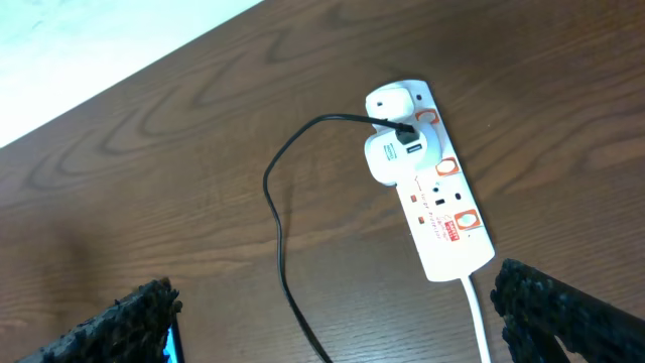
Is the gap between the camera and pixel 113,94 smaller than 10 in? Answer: No.
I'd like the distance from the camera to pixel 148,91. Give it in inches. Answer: 20.5 in.
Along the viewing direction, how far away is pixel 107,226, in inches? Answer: 20.0 in.
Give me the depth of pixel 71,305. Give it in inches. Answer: 20.2 in.
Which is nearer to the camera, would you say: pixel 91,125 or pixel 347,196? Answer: Pixel 347,196.
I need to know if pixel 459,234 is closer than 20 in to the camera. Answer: Yes.
